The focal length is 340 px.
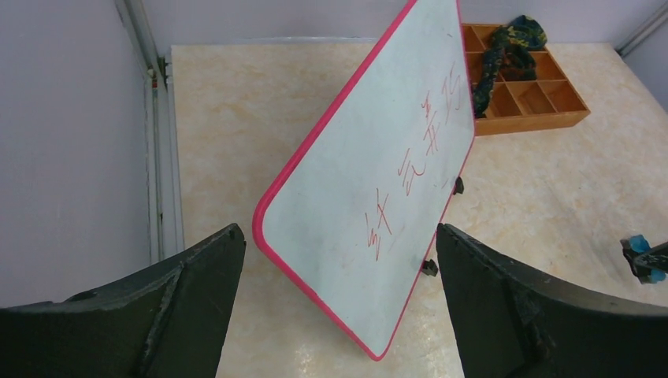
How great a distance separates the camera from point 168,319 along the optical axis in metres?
0.085

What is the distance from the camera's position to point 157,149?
1.782ft

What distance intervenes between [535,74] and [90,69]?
2.453 ft

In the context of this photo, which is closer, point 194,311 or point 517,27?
point 194,311

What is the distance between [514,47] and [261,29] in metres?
0.512

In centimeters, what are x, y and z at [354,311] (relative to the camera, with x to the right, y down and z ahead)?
(1.5, 12.3, 34.3)

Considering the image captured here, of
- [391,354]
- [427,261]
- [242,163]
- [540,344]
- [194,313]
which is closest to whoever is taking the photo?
[540,344]

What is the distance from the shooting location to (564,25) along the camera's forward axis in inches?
32.64

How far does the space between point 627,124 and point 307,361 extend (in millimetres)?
863

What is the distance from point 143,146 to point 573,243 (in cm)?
73.1

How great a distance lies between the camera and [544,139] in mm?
687

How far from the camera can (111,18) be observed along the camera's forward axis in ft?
1.511

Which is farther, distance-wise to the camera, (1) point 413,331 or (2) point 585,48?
(2) point 585,48

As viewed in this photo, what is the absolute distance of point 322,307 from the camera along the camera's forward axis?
0.968ft

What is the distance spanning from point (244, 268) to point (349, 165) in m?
0.236

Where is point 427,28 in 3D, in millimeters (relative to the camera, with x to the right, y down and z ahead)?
(100, -183, 385)

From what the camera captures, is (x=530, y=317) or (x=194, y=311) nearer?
(x=530, y=317)

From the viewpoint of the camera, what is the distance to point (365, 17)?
2.197 ft

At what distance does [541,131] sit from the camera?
69.8cm

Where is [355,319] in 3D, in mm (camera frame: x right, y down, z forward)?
(16, 133, 348)

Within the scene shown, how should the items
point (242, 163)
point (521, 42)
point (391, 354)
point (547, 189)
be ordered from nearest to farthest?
point (391, 354), point (242, 163), point (547, 189), point (521, 42)

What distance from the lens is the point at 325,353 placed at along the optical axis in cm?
42.1

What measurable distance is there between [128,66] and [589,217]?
818 mm
